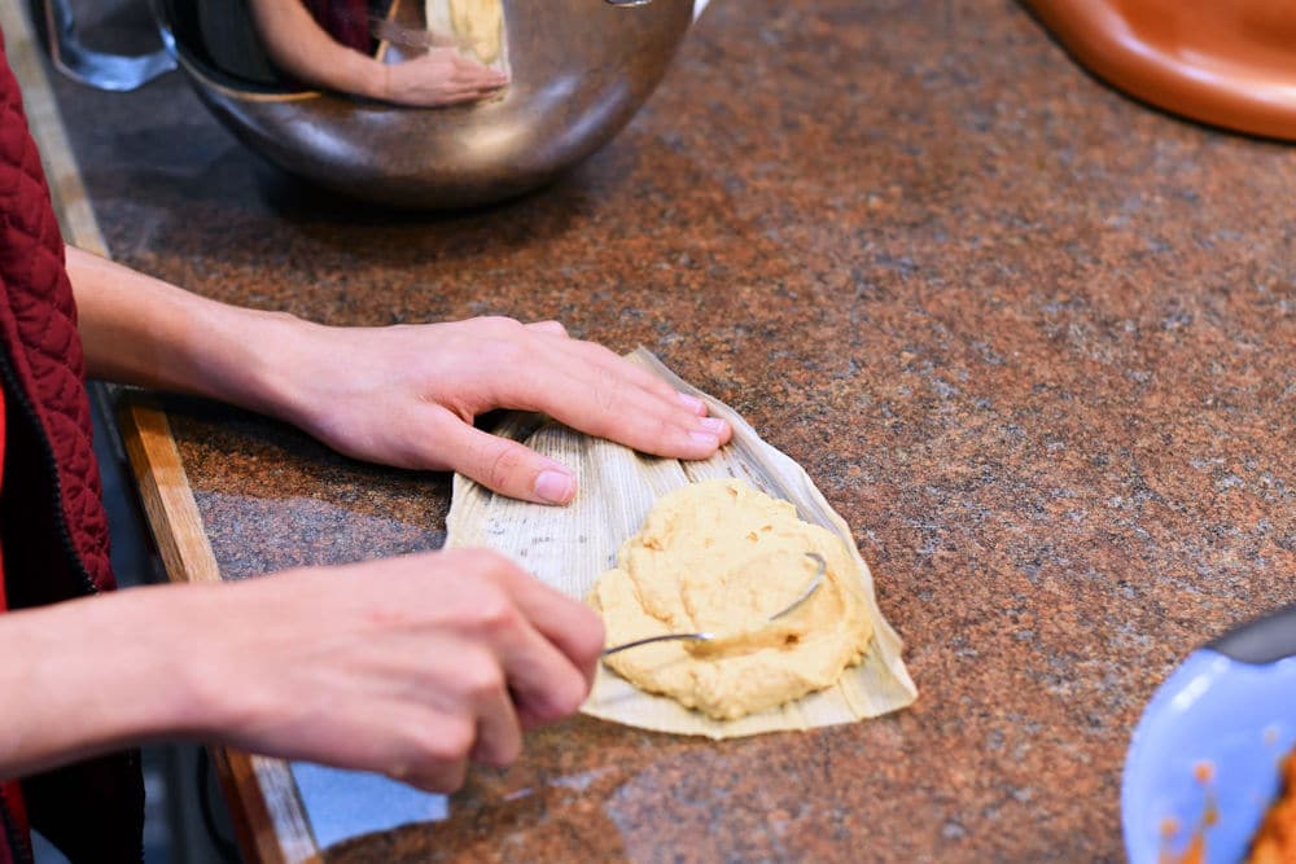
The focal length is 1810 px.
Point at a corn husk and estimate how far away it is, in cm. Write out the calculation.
Position in the image: (621, 516)
Endpoints: (497, 430), (909, 702)
Apparent size = √((909 - 497)² + (702 - 430)²) = 494 px
Real size ≈ 19.2 cm
Distance = focal length × real size / apparent size = 1810 × 19.2 / 494 = 70.3 cm
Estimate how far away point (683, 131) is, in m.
0.967
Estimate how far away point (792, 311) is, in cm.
82.4
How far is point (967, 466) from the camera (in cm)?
73.6
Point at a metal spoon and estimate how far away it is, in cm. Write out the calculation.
Position in the image: (709, 637)
Endpoints: (603, 656), (826, 570)
Apparent size = √((826 - 603)² + (656 - 570)²) = 239 px
Real size ≈ 8.7 cm
Distance = focal length × real size / apparent size = 1810 × 8.7 / 239 = 65.9 cm
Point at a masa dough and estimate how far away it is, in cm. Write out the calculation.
Position in the image: (732, 601)
Endpoints: (603, 575), (870, 630)
Apparent size = √((870 - 603)² + (630 - 575)²) = 273 px
Real size ≈ 9.9 cm
Distance = focal length × real size / apparent size = 1810 × 9.9 / 273 = 65.6 cm
